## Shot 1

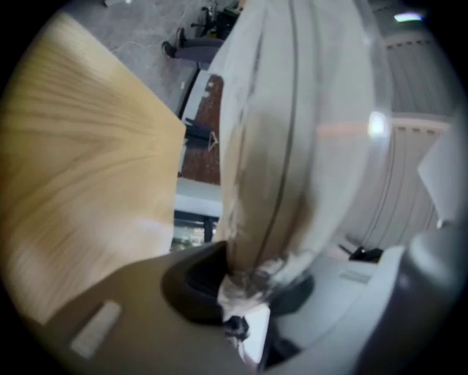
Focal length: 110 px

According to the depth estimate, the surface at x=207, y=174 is 8.5 ft from the camera.
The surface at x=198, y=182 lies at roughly 7.9 ft from the camera.
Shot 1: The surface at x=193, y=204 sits 5.0 ft from the camera.
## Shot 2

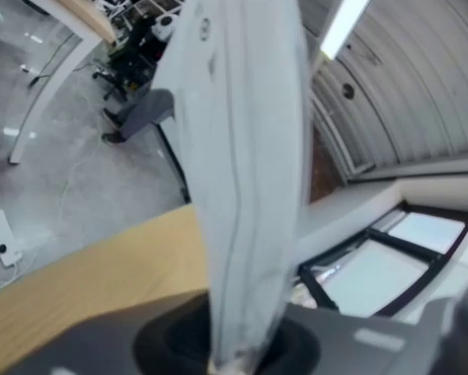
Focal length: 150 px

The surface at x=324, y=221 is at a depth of 5.0 ft.
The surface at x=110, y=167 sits 3.5 ft from the camera.
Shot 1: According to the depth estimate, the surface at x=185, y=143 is 7.3 ft from the camera.
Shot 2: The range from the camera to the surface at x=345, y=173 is 7.6 ft.
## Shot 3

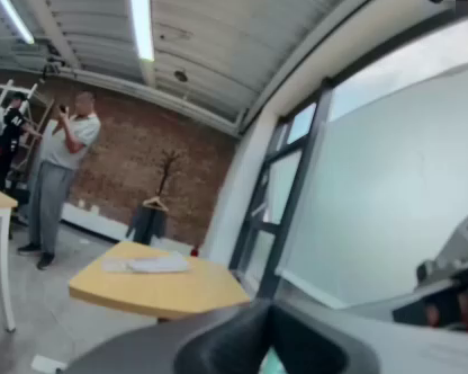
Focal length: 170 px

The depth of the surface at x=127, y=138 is 9.6 ft.
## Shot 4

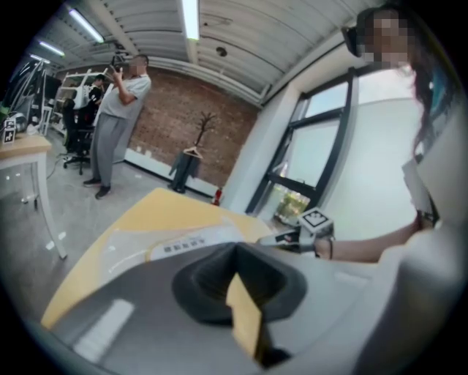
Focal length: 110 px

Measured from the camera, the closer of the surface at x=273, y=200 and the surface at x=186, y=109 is the surface at x=273, y=200.
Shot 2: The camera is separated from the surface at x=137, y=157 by 5.2 ft.
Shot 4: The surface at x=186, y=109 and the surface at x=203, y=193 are 6.7 ft apart.
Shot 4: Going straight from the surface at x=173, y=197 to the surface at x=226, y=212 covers 0.9 ft.
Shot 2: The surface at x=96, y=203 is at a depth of 2.5 ft.
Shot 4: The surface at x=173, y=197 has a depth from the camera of 1.5 ft.
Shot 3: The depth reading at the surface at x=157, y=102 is 9.9 ft.
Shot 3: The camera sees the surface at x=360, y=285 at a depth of 1.8 ft.
